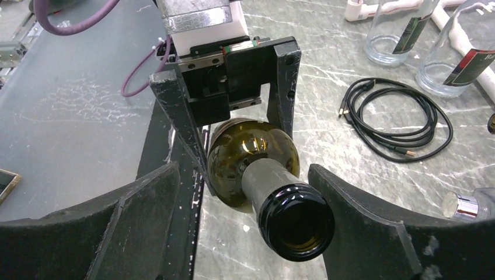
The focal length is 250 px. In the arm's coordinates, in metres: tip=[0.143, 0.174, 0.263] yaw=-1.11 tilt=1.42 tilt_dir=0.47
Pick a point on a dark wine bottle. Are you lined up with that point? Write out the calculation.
Dark wine bottle: at (239, 163)
Where the gripper would land if lowered vertically: (243, 175)
Gap right in the picture ≈ -0.005 m
Gap up in the picture ≈ 0.013 m
Picture right, in the arm's axes = (cos(yaw), sin(yaw)) = (cos(-1.11), sin(-1.11)) = (0.445, -0.896)
Picture up, in the arm's axes = (-sin(yaw), cos(yaw)) = (0.896, 0.445)
Move = gap right × picture right + gap up × picture up = -0.005 × (0.445, -0.896) + 0.013 × (0.896, 0.445) = (0.009, 0.010) m
New position = tip + move = (0.143, 0.174) + (0.009, 0.010) = (0.152, 0.184) m
Distance to move = √(0.009² + 0.010²) = 0.013 m
Lined up (within 0.02 m)? 0.013 < 0.02, so yes
